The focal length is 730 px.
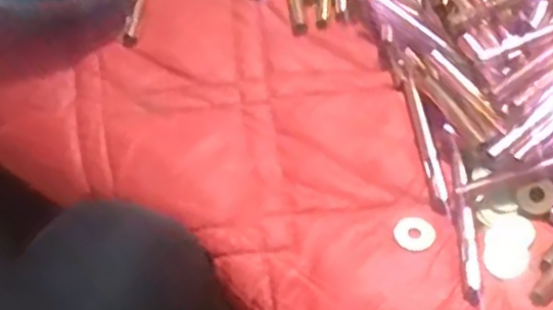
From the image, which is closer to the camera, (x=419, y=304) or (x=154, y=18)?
(x=419, y=304)

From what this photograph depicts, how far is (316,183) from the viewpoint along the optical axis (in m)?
0.43

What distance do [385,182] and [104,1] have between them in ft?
0.75

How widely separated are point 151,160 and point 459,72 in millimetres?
193

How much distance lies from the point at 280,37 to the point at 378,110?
88mm

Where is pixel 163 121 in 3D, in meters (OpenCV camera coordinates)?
(-0.070, -0.021, 0.465)

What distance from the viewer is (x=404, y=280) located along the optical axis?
388 mm

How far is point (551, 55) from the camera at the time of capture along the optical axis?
0.40m

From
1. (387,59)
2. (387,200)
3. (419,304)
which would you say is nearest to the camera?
(419,304)

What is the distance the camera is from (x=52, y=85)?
48.8 cm

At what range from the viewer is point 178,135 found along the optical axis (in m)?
0.46

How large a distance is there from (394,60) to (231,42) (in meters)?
0.11

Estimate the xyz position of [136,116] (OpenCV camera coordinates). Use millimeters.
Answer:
(-87, -24, 469)

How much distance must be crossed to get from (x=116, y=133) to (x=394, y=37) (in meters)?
0.18

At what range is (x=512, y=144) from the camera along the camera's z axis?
38.6 cm

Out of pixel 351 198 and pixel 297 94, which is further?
pixel 297 94

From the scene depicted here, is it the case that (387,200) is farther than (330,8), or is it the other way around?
(330,8)

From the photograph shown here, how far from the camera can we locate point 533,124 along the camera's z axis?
1.275 feet

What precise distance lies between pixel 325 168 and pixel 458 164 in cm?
7.9

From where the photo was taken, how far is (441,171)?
16.61 inches

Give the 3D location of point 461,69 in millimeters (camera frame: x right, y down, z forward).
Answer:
(113, -52, 442)

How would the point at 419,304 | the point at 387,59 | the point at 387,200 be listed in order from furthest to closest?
the point at 387,59 → the point at 387,200 → the point at 419,304

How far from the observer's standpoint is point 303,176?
435mm
